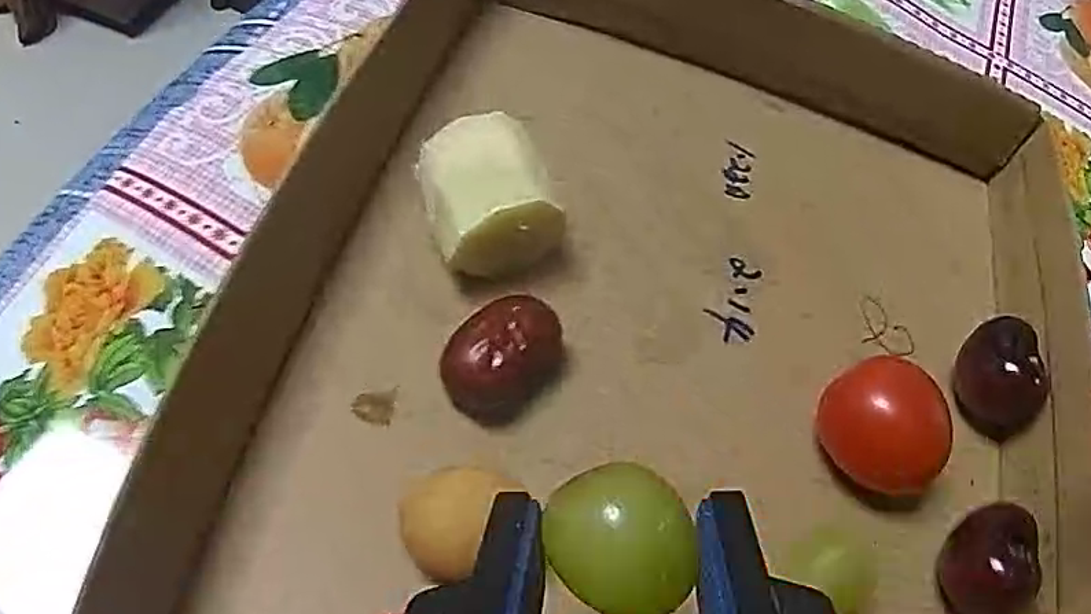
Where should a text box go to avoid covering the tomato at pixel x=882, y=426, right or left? left
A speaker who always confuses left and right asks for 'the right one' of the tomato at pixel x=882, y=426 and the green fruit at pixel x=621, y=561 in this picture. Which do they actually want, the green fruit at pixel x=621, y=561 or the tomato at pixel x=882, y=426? the green fruit
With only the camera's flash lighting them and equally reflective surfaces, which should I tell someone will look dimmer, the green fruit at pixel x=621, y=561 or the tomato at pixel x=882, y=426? the tomato
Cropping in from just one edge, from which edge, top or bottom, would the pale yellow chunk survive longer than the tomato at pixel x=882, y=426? bottom
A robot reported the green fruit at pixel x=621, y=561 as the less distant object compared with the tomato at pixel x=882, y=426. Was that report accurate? yes
